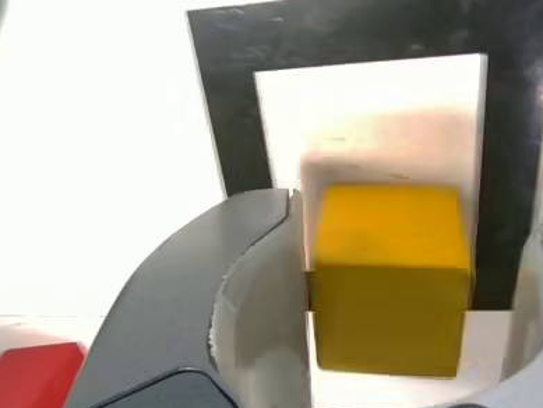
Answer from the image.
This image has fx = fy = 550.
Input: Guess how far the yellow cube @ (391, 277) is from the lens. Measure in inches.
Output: Looks like 4.9 inches.
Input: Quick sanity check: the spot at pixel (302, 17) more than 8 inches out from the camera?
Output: no
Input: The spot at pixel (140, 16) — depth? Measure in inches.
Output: Maybe 6.2 inches.
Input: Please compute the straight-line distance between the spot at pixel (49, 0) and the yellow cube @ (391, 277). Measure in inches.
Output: They're about 4.8 inches apart.
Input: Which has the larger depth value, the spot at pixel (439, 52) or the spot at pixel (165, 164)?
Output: I'd go with the spot at pixel (165, 164).
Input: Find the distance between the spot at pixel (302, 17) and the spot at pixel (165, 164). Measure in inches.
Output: About 2.5 inches.
